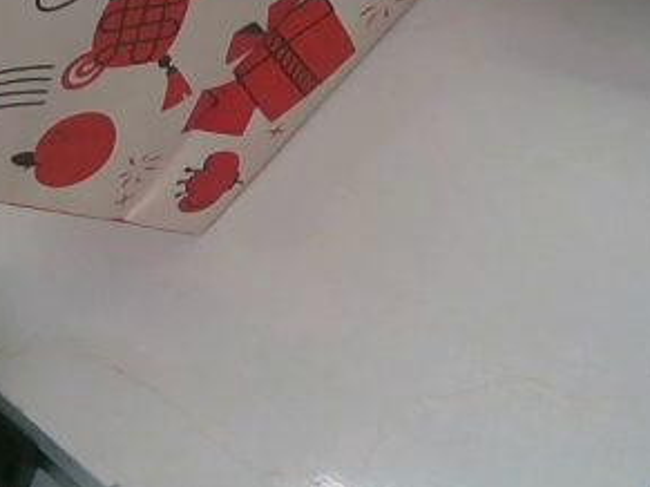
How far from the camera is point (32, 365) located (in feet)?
1.533

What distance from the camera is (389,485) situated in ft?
1.150

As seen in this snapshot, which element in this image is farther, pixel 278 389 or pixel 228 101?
pixel 278 389

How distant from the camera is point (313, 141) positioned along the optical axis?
38.9 centimetres

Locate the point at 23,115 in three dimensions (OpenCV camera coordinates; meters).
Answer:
(-0.101, -0.043, 0.284)

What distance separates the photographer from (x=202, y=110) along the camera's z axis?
0.342m

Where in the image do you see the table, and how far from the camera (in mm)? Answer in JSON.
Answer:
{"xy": [559, 329], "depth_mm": 325}

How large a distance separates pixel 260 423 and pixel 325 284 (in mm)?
67

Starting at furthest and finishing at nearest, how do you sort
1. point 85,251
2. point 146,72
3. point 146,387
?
point 85,251 → point 146,387 → point 146,72

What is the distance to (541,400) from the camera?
0.325 metres

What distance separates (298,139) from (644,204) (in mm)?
146

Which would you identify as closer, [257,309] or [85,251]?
[257,309]

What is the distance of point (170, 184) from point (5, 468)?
19.8 centimetres

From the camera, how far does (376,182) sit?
1.217 feet

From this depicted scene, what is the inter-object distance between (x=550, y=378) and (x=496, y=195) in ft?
0.229

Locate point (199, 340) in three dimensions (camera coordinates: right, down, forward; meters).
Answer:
(-0.059, 0.045, 0.408)

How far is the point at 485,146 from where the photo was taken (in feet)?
1.143

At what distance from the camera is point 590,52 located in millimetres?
332
